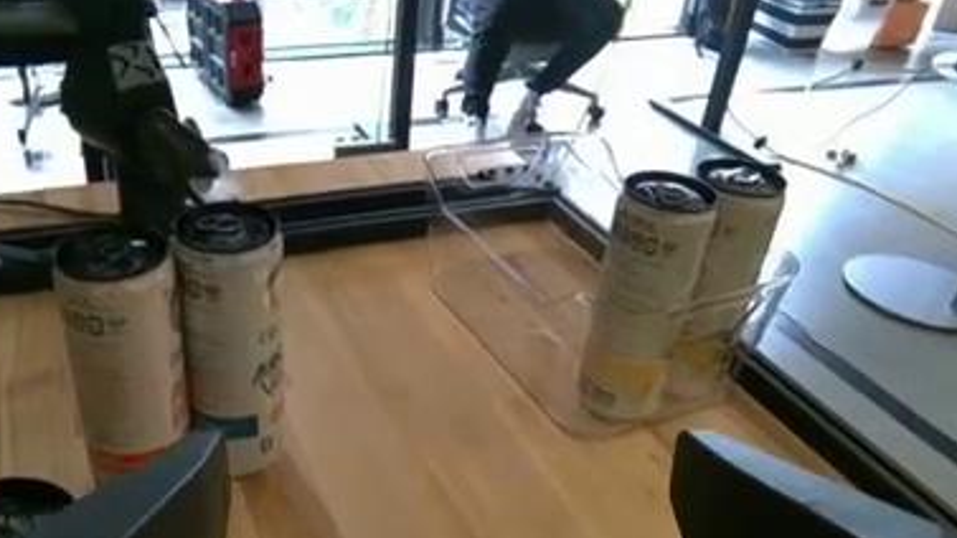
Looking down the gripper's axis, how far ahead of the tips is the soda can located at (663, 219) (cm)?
36.6 cm
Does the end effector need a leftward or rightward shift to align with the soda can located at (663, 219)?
right
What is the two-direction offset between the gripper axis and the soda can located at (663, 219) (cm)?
right: 14.8 cm, down: 5.5 cm
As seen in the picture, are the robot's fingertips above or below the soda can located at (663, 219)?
below
